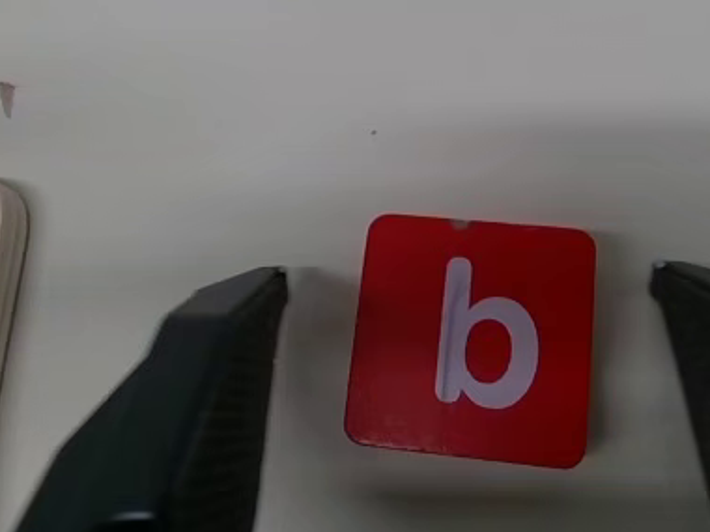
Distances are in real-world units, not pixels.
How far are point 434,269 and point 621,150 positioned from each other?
43 millimetres

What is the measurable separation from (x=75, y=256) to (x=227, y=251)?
0.088 feet

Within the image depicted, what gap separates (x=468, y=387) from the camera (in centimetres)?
10.5

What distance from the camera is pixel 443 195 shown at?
0.126 meters

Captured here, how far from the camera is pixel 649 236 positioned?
0.119 metres

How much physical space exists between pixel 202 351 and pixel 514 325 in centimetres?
4.9

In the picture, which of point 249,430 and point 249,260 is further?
point 249,260

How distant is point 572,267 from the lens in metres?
0.106

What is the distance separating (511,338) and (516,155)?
0.119ft

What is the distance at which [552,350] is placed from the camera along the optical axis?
0.342 ft

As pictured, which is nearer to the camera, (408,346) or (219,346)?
(219,346)

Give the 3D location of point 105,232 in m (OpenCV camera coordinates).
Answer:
(-0.044, -0.006, 0.132)

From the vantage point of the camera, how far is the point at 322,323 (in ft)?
0.402

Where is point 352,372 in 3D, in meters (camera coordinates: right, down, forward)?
(0.000, 0.015, 0.108)

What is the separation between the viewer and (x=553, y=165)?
0.408 ft

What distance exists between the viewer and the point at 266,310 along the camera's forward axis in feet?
0.313

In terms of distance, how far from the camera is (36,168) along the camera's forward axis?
0.447ft

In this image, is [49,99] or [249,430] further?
[49,99]

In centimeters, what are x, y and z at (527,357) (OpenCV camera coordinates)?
(2.5, 1.3, 10.4)

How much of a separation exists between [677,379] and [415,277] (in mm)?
45
